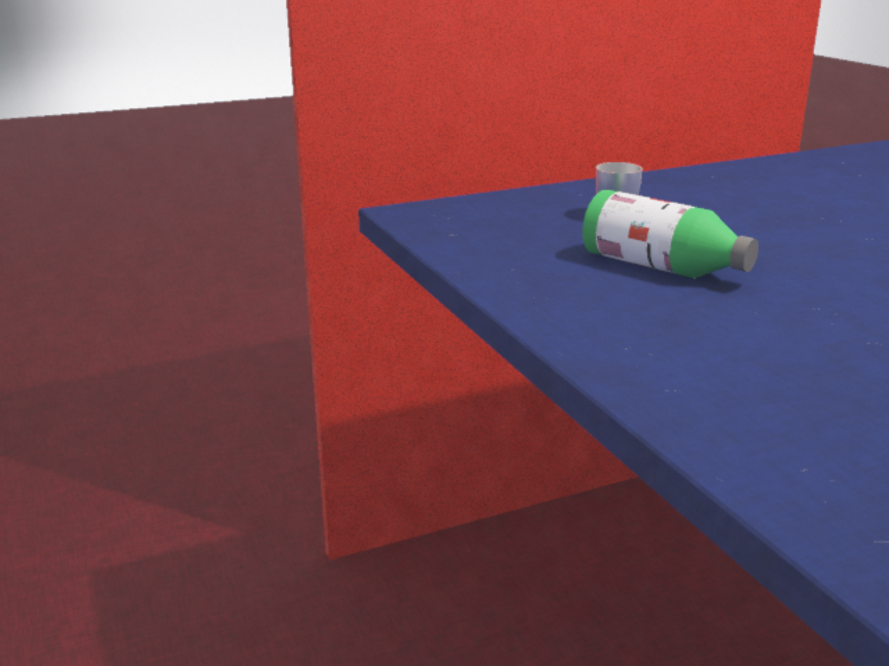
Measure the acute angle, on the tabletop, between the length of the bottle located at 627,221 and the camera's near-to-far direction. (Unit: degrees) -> 49
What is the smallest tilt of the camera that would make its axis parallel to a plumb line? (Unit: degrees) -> 66
